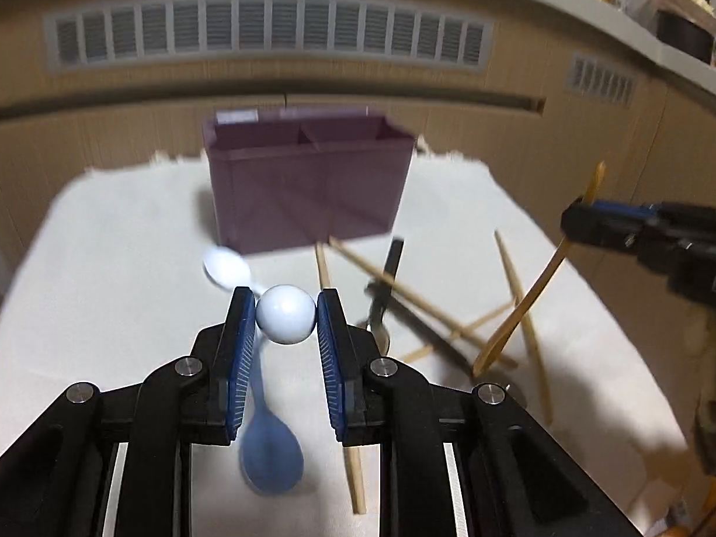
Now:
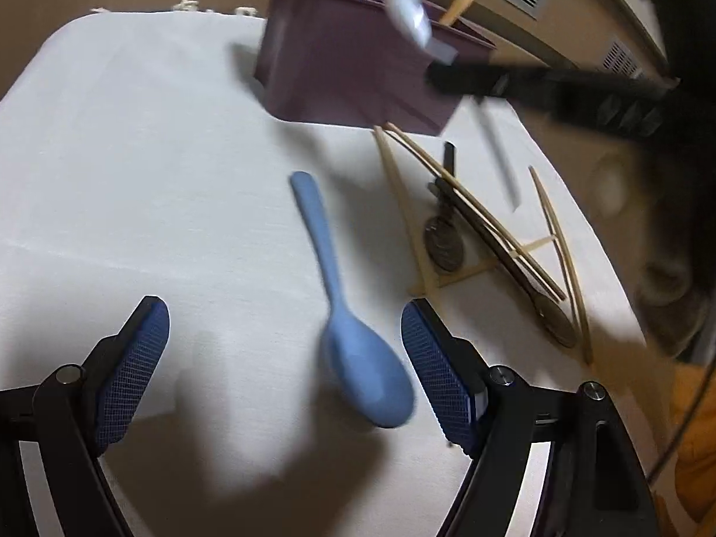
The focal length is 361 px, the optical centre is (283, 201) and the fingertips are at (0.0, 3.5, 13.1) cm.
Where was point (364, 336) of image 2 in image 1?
[275, 427]
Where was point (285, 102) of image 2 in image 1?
[235, 239]
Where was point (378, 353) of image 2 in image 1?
[283, 439]
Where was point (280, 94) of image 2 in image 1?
[228, 235]
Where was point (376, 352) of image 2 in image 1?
[282, 437]
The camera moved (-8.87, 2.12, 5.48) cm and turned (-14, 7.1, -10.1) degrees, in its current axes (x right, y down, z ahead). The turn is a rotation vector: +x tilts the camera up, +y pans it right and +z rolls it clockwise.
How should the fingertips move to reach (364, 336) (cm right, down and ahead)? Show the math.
Same point in image 1: (275, 427)
Lens distortion: too large to triangulate
Estimated depth ≈ 15.5 cm
Right of the camera ≈ 3.7 cm
Down from the camera ≈ 6.2 cm
From the fingertips = (right, down, depth) − fingertips = (3.7, 6.2, 15.5) − (0.0, 3.5, 13.1) = (3.7, 2.7, 2.4) cm
Would closing now pinch that exact spot? no
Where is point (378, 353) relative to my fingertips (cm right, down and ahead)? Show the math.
Same point in image 1: (283, 439)
Lens distortion: too large to triangulate
Estimated depth ≈ 14.7 cm
Right of the camera ≈ 4.2 cm
Down from the camera ≈ 6.8 cm
From the fingertips = (right, down, depth) − fingertips = (4.2, 6.8, 14.7) − (0.0, 3.5, 13.1) = (4.2, 3.3, 1.6) cm
Would closing now pinch that exact spot? no
